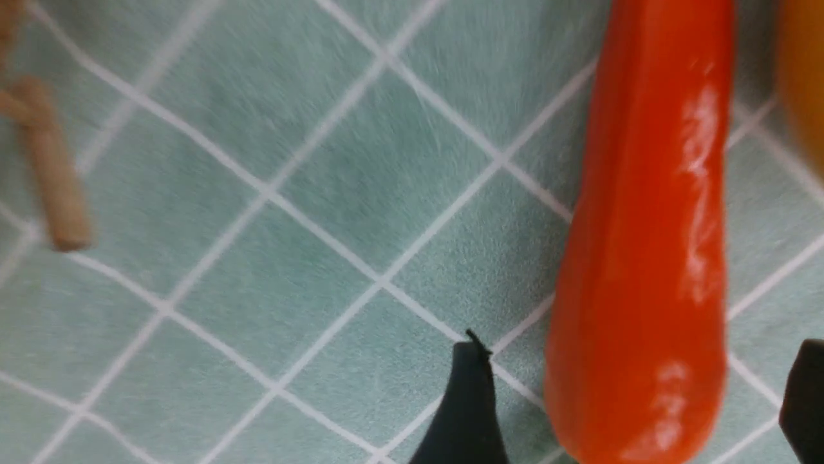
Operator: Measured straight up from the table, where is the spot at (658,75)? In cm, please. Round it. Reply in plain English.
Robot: Relative to the table, the height of the spot at (658,75) is 2cm.
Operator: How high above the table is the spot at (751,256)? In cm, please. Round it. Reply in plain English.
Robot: Relative to the table, the height of the spot at (751,256) is 0cm.
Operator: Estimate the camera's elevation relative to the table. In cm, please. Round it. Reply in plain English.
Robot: The camera is 16cm above the table.
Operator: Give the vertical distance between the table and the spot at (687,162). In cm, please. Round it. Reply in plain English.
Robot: Relative to the table, the height of the spot at (687,162) is 2cm.
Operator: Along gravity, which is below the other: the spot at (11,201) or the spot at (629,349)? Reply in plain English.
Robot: The one that's lower is the spot at (11,201).
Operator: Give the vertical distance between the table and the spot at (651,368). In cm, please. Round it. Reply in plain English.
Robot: The spot at (651,368) is 3cm above the table.
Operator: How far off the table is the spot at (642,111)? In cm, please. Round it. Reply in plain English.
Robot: Measured up from the table, the spot at (642,111) is at 2cm.
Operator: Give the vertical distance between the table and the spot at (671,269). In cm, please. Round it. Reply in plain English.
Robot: Relative to the table, the height of the spot at (671,269) is 3cm.
